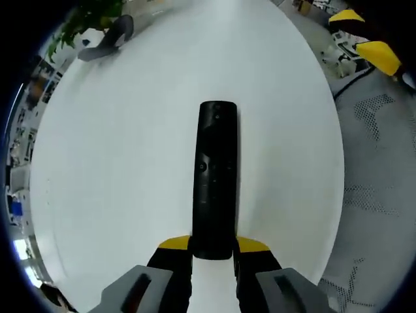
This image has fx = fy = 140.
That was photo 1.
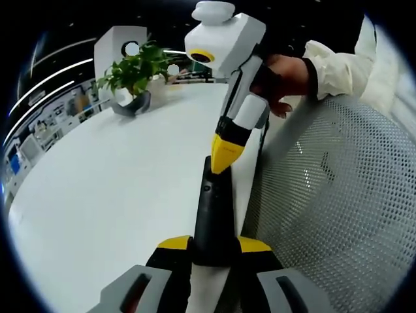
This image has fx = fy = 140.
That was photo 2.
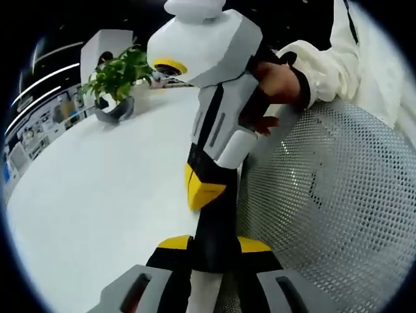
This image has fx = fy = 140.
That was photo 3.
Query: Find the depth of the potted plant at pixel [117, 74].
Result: 39.1 cm
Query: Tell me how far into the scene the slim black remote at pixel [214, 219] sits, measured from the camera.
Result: 11.6 cm
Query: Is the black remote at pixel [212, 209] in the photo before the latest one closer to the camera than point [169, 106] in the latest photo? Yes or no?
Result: Yes
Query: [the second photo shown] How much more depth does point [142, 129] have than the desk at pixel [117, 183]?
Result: 17.0 cm
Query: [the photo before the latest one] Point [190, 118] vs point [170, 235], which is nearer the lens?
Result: Point [170, 235]
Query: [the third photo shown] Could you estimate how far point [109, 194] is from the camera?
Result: 16.8 cm
